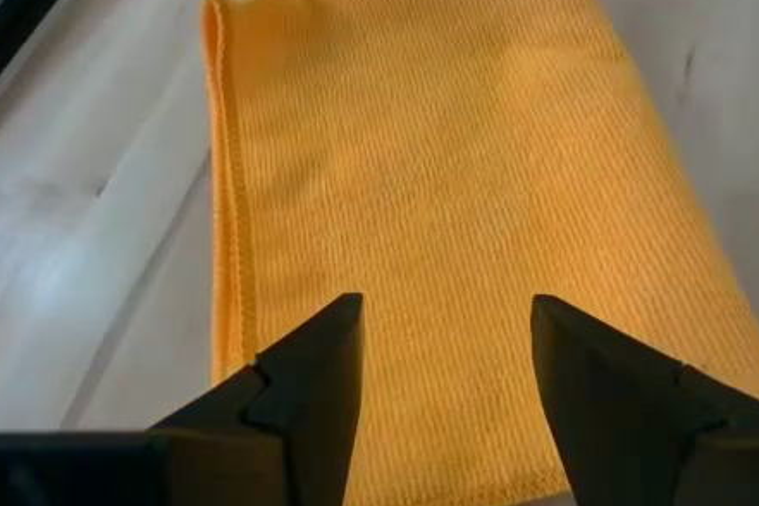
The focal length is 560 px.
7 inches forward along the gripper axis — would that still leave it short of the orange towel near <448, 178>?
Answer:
no
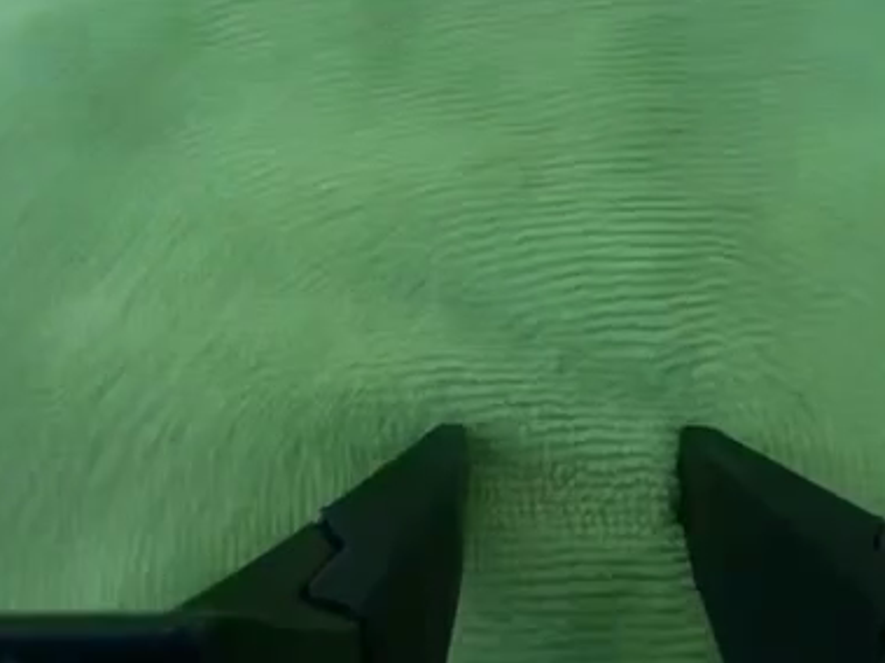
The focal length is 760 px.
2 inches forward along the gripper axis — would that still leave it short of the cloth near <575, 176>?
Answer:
no
